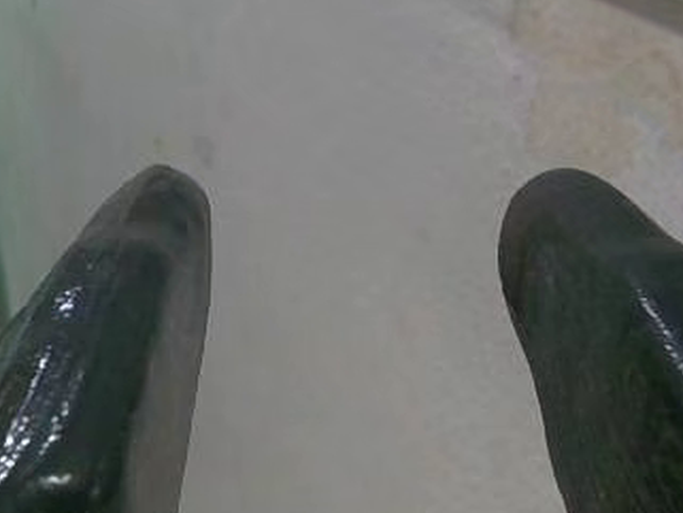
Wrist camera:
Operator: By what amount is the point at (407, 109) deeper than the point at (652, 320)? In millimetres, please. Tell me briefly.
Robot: Around 236 millimetres deeper.
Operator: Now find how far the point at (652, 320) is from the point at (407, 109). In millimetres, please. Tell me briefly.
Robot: 243 millimetres or so.
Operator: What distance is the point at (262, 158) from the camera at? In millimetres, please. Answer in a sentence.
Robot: That's 412 millimetres.
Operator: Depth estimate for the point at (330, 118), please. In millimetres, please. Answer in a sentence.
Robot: The depth is 351 millimetres.
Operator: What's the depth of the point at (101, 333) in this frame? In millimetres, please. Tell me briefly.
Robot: Looks like 64 millimetres.
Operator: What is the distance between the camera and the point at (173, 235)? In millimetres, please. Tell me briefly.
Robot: Around 78 millimetres.
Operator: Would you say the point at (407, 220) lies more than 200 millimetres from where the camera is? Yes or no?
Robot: Yes.
